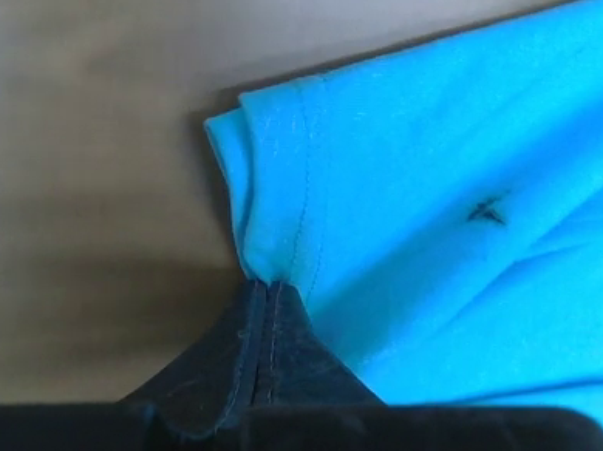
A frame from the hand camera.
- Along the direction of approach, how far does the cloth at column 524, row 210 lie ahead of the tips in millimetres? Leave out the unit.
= 30
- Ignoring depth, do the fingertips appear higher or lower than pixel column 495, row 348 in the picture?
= higher
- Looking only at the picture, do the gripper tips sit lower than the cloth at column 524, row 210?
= yes
